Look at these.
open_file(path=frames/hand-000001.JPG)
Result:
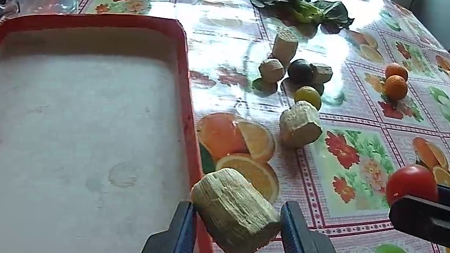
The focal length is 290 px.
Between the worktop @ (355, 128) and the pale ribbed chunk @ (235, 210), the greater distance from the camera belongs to the worktop.
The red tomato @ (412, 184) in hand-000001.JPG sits 125 mm from the camera.
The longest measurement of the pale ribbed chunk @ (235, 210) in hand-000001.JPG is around 37 mm.
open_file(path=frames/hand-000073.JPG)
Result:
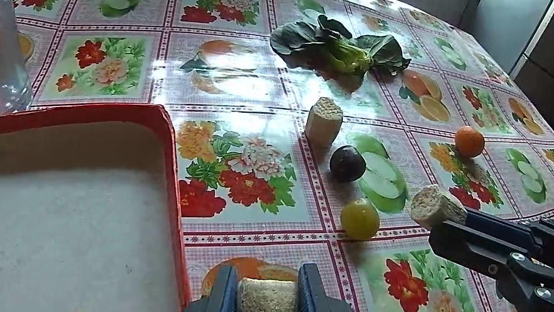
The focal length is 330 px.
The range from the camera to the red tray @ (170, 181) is 188 mm.
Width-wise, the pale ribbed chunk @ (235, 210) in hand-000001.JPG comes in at 27 mm.
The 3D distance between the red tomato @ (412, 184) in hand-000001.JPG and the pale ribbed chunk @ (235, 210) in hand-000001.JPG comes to 91 mm.
